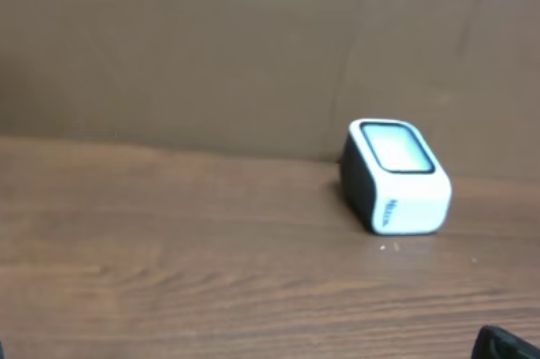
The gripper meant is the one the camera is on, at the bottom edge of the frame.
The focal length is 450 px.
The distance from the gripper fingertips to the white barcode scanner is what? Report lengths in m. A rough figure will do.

0.41 m

